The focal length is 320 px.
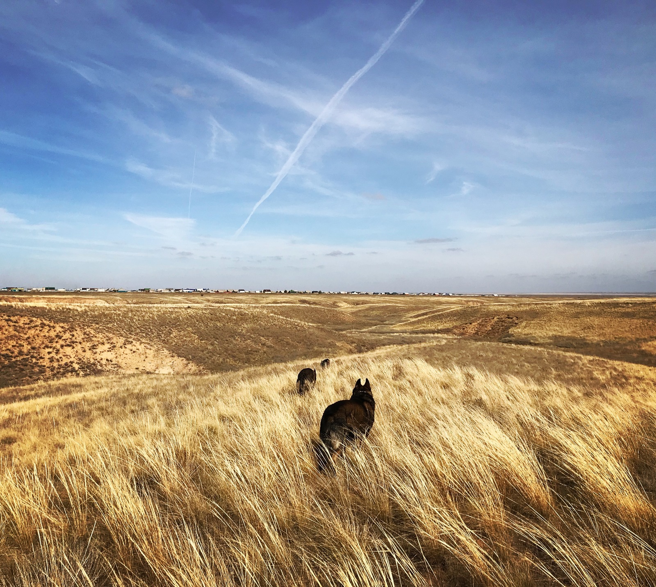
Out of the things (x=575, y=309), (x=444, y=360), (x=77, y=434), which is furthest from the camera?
(x=575, y=309)

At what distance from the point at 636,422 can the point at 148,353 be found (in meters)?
33.3

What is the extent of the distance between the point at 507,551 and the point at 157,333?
127ft

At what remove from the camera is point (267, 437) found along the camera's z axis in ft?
15.0

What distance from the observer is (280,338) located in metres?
38.8

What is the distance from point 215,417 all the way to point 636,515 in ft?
20.1

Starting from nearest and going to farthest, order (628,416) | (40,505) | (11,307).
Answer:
(40,505) < (628,416) < (11,307)

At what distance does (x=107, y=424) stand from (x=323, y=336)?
1384 inches

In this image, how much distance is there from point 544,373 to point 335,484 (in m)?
14.3

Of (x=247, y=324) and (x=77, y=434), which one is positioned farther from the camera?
(x=247, y=324)

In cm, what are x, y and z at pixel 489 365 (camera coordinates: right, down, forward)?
(807, 357, 1592)

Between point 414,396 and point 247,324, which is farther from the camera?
point 247,324

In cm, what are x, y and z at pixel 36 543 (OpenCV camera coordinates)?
(-252, 216, 276)

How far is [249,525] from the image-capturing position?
241 cm

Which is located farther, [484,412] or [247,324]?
[247,324]

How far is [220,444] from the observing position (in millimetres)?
4387

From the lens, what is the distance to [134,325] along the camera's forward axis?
36.0 m

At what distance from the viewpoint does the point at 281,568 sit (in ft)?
6.97

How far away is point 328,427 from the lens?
13.1 feet

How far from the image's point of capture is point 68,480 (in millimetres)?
3900

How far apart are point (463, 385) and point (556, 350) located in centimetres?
2070

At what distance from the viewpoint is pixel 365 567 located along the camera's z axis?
1.91 meters

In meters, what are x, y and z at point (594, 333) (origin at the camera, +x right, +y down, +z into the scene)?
(28.30, 4.29, 33.88)
